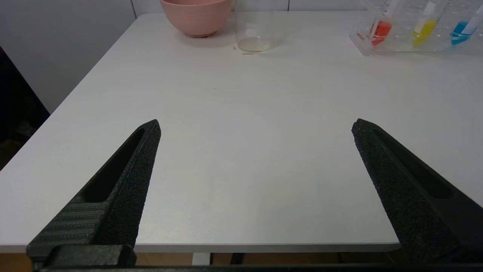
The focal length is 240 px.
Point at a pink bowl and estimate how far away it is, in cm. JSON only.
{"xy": [197, 16], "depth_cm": 45.3}
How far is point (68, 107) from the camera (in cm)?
34.9
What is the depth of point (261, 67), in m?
0.413
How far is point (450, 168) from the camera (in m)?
0.258
